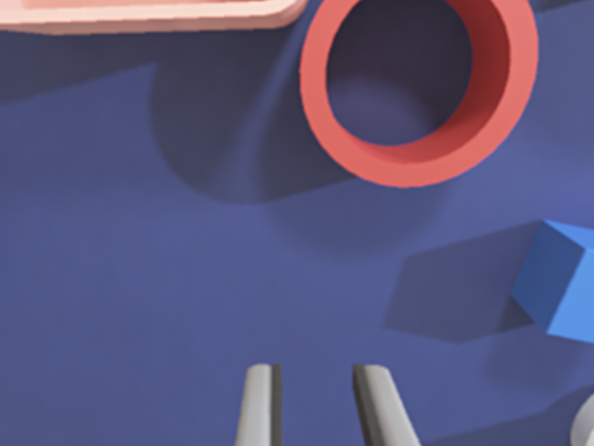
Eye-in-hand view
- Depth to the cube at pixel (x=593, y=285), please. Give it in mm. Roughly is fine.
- approximately 249 millimetres
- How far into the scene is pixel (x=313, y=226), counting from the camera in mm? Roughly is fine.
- approximately 289 millimetres
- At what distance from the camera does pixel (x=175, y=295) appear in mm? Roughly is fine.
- approximately 303 millimetres
